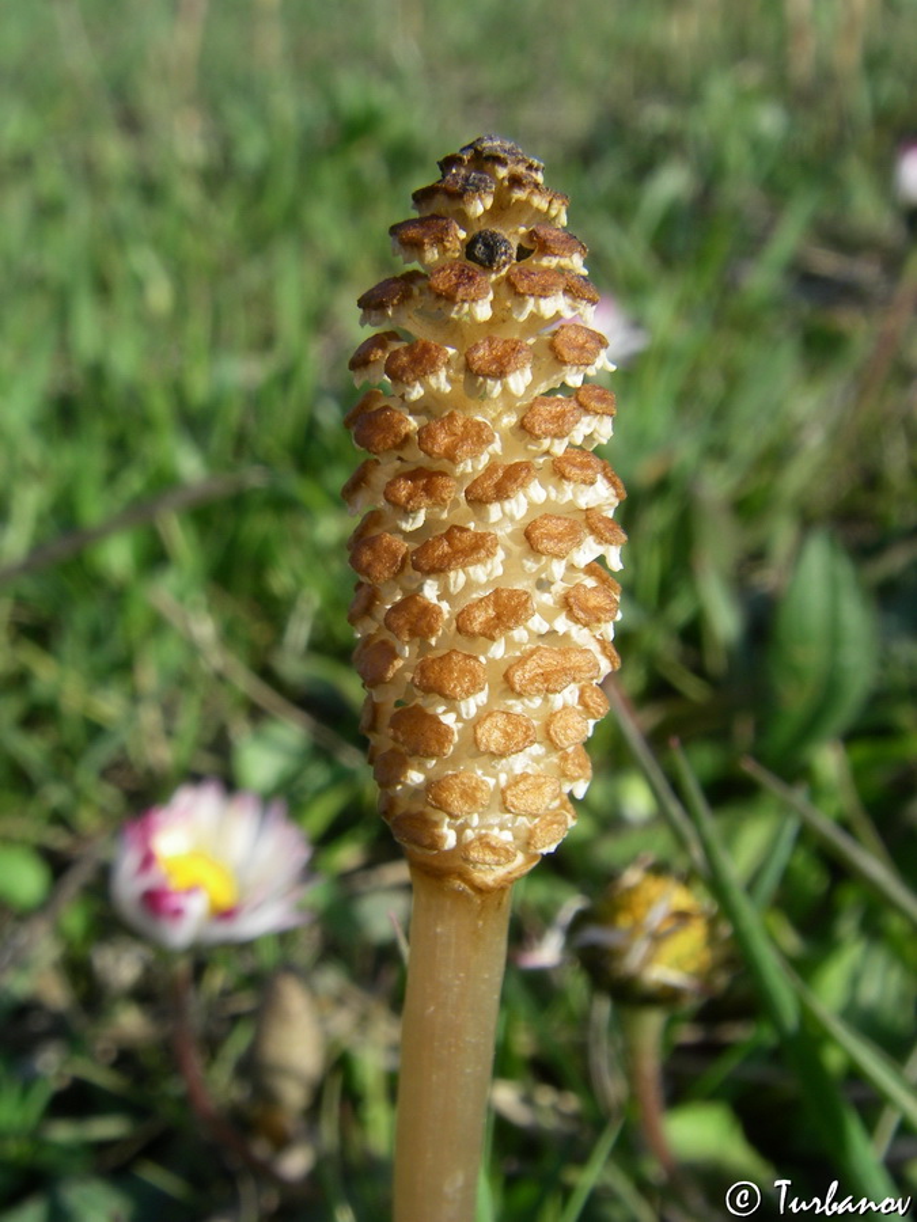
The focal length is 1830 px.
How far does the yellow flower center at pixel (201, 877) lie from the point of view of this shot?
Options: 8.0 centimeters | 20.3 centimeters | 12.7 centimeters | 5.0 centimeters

12.7 centimeters

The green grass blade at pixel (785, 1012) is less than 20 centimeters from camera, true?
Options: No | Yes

Yes

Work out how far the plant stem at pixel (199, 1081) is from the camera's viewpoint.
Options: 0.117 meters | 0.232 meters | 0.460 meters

0.117 meters

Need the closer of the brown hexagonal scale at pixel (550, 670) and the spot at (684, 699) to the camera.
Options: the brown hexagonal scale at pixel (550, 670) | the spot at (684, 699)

the brown hexagonal scale at pixel (550, 670)

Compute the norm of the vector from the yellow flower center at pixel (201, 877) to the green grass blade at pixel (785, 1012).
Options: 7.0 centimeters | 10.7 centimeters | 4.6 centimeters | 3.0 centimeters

4.6 centimeters

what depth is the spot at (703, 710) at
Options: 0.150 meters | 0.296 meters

0.150 meters

